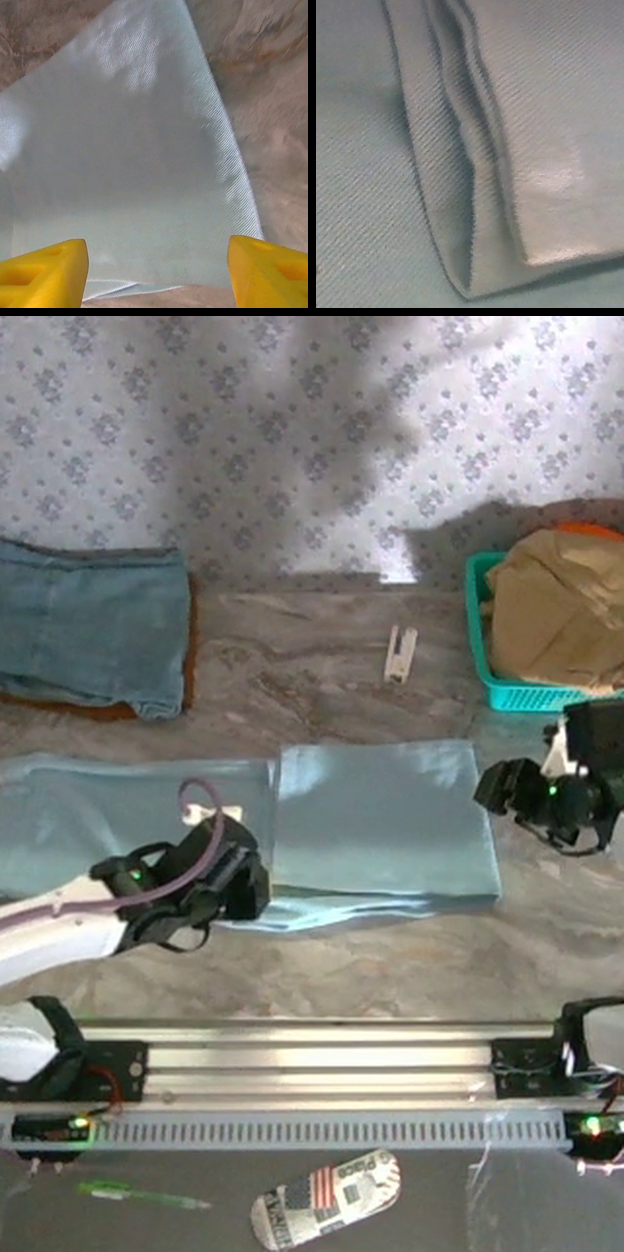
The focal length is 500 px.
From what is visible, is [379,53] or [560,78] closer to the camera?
[379,53]

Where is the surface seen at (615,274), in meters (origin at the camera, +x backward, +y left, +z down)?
(-0.173, -0.050, 0.041)

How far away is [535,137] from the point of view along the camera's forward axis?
164mm

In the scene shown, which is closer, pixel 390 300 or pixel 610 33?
pixel 390 300

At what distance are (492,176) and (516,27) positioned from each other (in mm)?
50

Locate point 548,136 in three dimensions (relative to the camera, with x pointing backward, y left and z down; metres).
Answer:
(-0.166, -0.025, -0.006)

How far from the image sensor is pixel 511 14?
0.17 m

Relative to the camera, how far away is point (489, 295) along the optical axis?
0.515 ft

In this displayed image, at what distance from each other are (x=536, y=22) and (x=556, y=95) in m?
0.03

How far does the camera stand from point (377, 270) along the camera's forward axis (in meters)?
0.14

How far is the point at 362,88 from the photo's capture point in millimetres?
148

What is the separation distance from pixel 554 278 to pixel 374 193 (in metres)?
0.07

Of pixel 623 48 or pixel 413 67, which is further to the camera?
pixel 623 48

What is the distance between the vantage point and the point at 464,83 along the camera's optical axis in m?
0.16

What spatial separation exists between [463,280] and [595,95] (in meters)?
0.08

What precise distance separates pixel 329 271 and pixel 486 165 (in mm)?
58

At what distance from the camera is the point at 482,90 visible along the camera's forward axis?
0.529 feet

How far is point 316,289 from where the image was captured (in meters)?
0.14

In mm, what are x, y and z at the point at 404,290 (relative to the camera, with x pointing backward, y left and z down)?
(-148, 19, 41)

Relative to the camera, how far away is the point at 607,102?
177 millimetres
